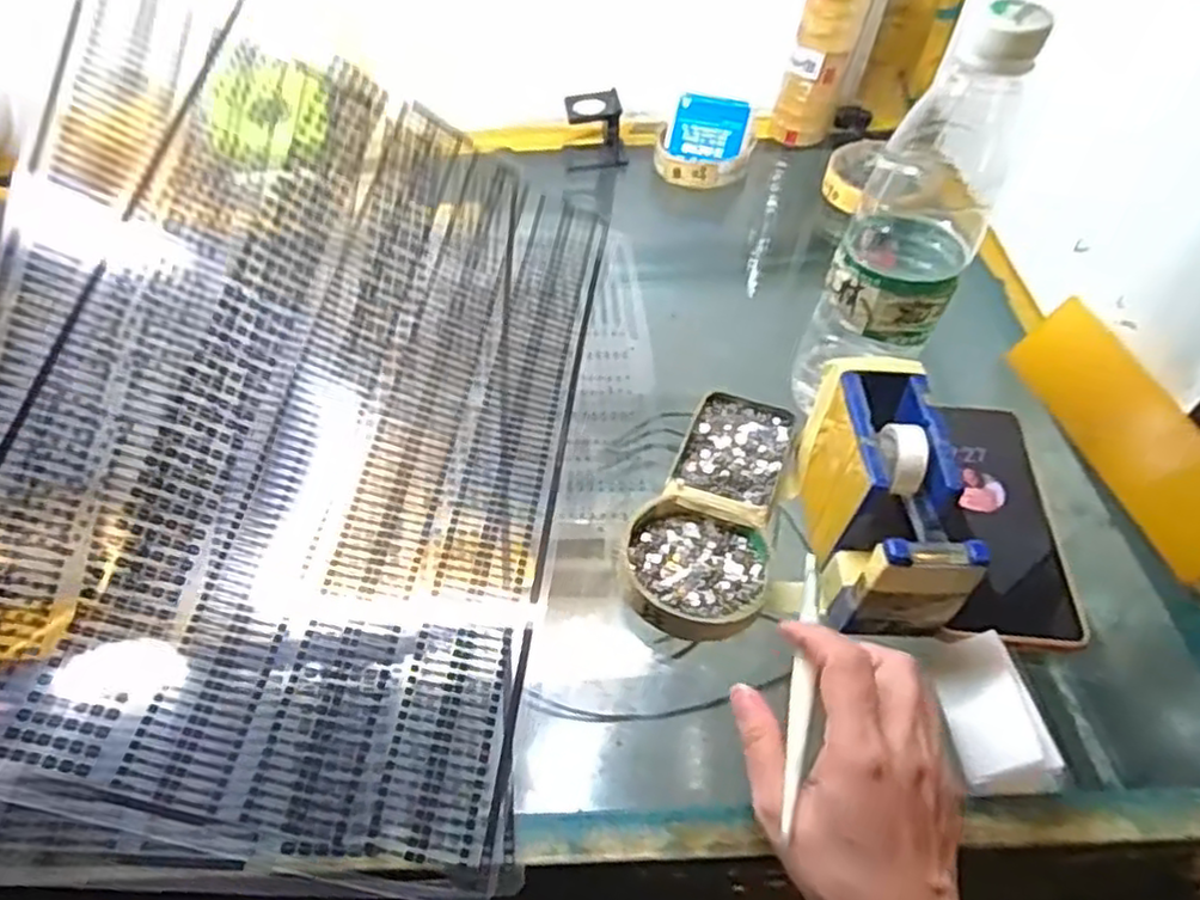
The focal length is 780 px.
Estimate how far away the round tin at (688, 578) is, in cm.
42.3
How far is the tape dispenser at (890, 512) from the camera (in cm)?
40.4
